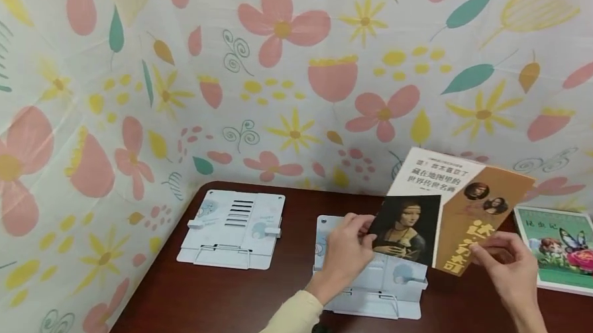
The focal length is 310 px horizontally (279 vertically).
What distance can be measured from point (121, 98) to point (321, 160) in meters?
0.415

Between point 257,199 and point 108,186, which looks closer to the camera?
point 108,186

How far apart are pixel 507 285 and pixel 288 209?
0.502 metres

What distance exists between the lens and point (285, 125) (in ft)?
2.229

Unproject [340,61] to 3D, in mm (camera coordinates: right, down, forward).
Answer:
(74, -194, 538)

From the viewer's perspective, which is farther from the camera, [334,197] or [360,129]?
[334,197]

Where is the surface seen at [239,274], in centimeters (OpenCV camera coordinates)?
(-12.2, 25.9, 67.1)

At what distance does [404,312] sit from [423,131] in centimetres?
39.7

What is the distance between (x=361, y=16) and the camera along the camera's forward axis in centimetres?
48.2

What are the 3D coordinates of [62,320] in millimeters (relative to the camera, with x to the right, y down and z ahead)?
(-312, 229, 423)

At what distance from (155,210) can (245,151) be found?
0.258m

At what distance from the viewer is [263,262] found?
0.681m

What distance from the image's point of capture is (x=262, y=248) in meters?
0.709

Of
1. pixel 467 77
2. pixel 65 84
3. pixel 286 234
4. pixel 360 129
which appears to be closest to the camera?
pixel 65 84

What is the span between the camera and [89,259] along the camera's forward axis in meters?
0.444

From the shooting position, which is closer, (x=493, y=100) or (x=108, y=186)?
(x=108, y=186)

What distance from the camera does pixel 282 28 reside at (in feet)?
1.711

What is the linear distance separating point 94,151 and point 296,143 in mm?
386

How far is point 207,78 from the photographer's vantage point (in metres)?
0.648

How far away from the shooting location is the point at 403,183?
1.577 feet

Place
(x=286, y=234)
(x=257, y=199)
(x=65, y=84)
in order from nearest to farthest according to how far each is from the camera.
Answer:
(x=65, y=84)
(x=286, y=234)
(x=257, y=199)

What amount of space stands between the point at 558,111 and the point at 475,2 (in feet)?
0.792

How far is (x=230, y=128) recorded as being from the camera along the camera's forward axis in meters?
0.735
